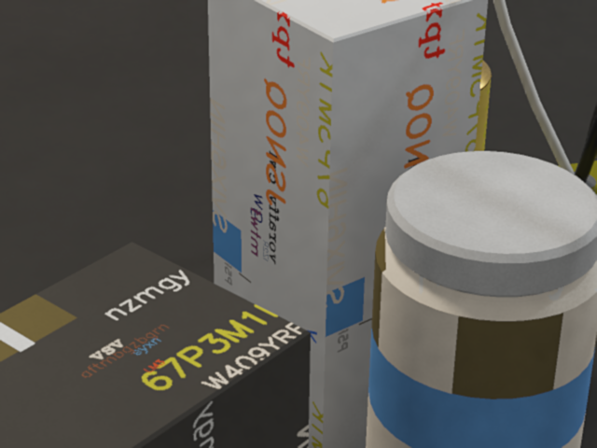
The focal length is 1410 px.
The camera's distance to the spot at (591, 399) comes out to 58.9 centimetres.
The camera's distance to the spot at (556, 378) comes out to 42.5 centimetres.
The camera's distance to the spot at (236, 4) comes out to 47.8 centimetres.
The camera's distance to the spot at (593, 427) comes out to 57.4 centimetres.
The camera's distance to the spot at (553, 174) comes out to 44.2 centimetres.
